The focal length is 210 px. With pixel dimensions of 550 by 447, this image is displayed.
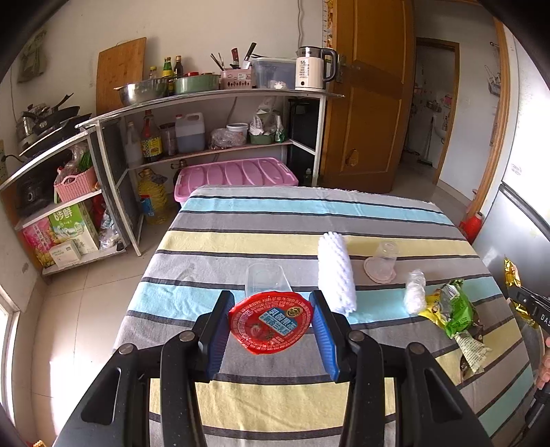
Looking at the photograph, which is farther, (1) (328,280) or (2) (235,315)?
(1) (328,280)

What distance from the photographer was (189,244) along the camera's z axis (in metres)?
0.285

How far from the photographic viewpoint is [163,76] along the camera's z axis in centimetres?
69.4

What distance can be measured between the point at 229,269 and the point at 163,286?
84mm

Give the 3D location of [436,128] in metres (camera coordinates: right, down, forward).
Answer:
(2.804, -1.928, 2.422)

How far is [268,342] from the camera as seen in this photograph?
4.19 inches

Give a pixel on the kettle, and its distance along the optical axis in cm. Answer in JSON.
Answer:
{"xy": [311, 69], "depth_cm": 69.7}

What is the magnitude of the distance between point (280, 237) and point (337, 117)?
1.068 meters

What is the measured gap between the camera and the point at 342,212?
0.362 m

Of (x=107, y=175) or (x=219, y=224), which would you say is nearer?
(x=219, y=224)

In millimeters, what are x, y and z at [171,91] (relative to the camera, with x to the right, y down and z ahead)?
(-470, -693, 720)

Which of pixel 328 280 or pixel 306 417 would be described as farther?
pixel 328 280

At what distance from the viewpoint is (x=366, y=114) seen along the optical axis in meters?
1.064

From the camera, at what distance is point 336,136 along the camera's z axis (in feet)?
3.624

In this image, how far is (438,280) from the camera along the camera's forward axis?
0.239 meters

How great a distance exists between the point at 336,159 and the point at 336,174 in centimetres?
10.8

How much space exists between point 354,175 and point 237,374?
4.727 ft

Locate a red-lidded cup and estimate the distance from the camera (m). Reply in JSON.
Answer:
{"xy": [271, 321], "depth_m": 0.103}

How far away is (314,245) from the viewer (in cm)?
29.2
